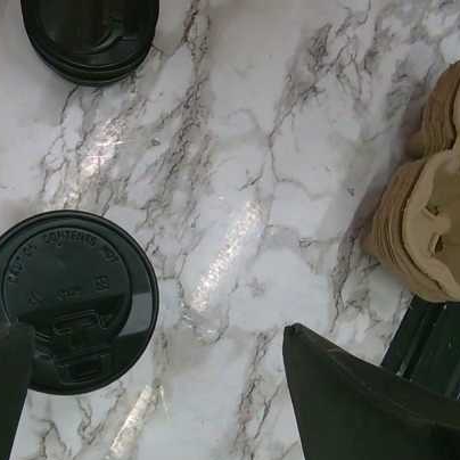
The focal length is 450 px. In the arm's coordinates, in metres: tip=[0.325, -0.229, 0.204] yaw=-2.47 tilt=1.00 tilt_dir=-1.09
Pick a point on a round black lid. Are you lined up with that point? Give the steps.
Round black lid: pixel (65, 298)
Where the gripper would land if it went straight down: (123, 331)
Error right in the image ≈ -0.027 m
Error up in the image ≈ 0.015 m
Image right, in the arm's axes = (cos(yaw), sin(yaw)) = (cos(-2.47), sin(-2.47)) = (-0.783, -0.622)
Image up, in the arm's axes = (-sin(yaw), cos(yaw)) = (0.622, -0.783)
Move = error right × image right + error up × image up = -0.027 × (-0.783, -0.622) + 0.015 × (0.622, -0.783) = (0.030, 0.005) m
New position = tip + move = (0.325, -0.229) + (0.030, 0.005) = (0.355, -0.224) m
Distance to move = √(0.030² + 0.005²) = 0.030 m
Lined up (within 0.02 m)? 0.030 ≥ 0.02, so no
